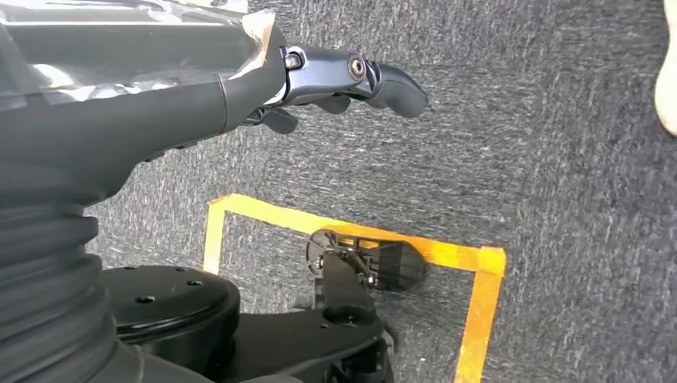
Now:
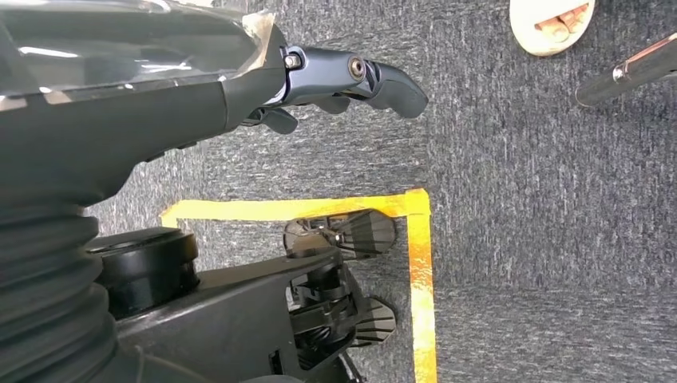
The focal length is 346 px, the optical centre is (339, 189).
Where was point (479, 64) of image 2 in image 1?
[602, 131]
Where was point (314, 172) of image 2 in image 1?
[384, 201]
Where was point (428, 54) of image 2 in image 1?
[545, 107]
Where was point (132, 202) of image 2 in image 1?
[183, 182]
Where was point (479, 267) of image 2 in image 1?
[544, 346]
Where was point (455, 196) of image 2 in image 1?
[536, 265]
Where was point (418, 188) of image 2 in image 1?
[497, 247]
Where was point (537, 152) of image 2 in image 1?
[646, 243]
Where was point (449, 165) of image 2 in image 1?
[538, 231]
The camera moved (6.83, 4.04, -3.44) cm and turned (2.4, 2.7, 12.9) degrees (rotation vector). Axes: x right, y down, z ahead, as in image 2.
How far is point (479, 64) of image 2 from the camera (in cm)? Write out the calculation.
Same point in image 1: (602, 131)
Lens distortion: small
Corrected for the turn = (602, 131) rotated by (-2.4, -2.7, -12.9) degrees = (558, 94)
Disparity in x = 558 − 479 = 79 px
Pixels from centre = 558 − 339 = 219 px
Depth = (focal length × move right − pixels from centre × move ahead) / disparity = (346 × 6.83 − 219 × (-3.44)) / 79 = (2363.18 − (-753.36)) / 79 = 3116.54 / 79 = 39.4 cm
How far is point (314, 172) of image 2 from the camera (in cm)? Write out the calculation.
Same point in image 1: (384, 201)
Lens distortion: small
Corrected for the turn = (384, 201) rotated by (-2.4, -2.7, -12.9) degrees = (371, 207)
Disparity in x = 371 − 314 = 57 px
Pixels from centre = 371 − 339 = 32 px
Depth = (focal length × move right − pixels from centre × move ahead) / disparity = (346 × 6.83 − 32 × (-3.44)) / 57 = (2363.18 − (-110.08)) / 57 = 2473.26 / 57 = 43.4 cm
